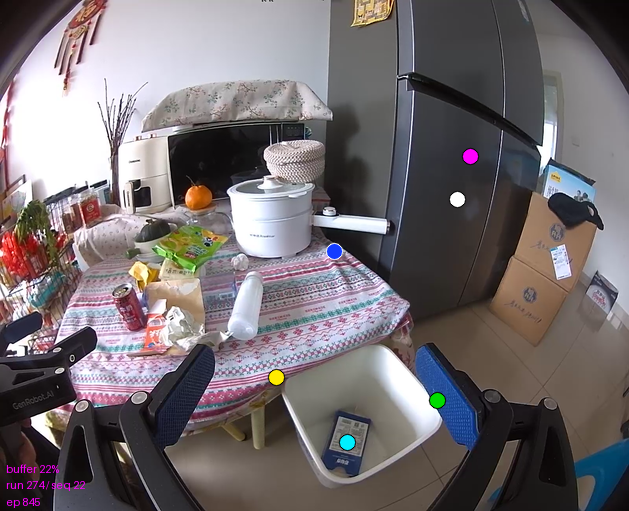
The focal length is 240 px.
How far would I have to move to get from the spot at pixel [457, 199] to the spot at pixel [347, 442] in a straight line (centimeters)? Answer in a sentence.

The estimated distance from the spot at pixel [347, 442] to the spot at pixel [457, 199] is 72 cm.

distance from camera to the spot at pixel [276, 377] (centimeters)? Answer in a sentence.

The camera is separated from the spot at pixel [276, 377] by 33 cm.

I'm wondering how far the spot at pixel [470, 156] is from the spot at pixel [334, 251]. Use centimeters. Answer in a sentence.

The segment joining the spot at pixel [334, 251] and the spot at pixel [470, 156] has a length of 51 cm.

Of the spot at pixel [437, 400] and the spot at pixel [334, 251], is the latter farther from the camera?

yes

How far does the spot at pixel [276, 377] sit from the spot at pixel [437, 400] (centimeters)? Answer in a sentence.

The distance separating the spot at pixel [437, 400] and the spot at pixel [276, 377] is roughly 29 cm.

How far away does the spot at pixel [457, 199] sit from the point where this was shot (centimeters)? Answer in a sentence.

The distance between the camera and the spot at pixel [457, 199] comes out to 60 cm.

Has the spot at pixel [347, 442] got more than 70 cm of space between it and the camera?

no

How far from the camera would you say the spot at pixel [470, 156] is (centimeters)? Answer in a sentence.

The spot at pixel [470, 156] appears at a camera distance of 54 cm.

